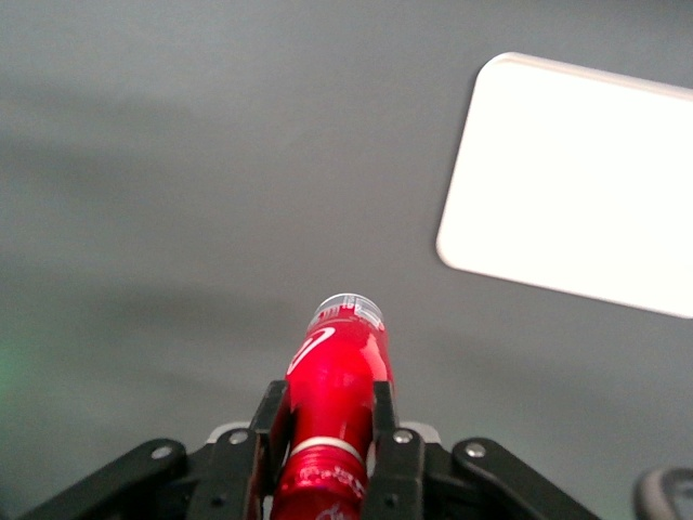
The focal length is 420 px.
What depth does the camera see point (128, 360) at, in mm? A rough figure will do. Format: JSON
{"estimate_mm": 592}
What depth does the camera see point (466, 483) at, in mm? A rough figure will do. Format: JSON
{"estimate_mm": 97}
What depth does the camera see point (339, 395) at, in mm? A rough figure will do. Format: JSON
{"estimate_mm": 148}
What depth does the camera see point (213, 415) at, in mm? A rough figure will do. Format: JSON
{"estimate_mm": 605}
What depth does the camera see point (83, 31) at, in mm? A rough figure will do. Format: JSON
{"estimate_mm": 504}
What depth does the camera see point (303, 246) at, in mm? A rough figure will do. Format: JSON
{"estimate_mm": 550}
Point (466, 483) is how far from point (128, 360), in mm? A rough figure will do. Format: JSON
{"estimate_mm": 610}
